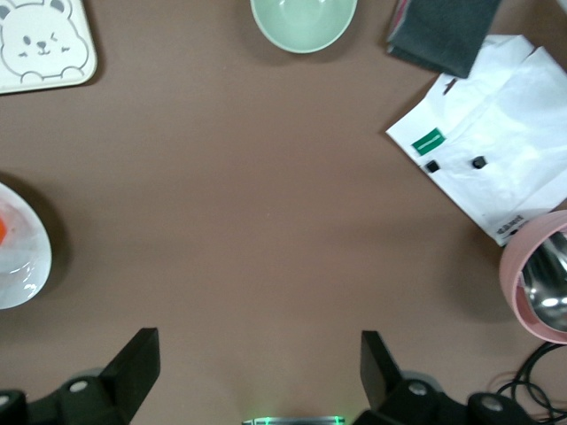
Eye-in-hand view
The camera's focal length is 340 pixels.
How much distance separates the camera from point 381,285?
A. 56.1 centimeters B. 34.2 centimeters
A
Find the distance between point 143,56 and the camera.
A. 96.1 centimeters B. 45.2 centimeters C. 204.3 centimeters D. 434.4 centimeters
B
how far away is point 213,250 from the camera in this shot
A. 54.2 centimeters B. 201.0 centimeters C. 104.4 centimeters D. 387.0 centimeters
A
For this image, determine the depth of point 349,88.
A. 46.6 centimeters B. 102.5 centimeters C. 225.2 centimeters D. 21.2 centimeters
A
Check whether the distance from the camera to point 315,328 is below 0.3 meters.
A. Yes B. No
B
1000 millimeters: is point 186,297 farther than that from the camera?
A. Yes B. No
B
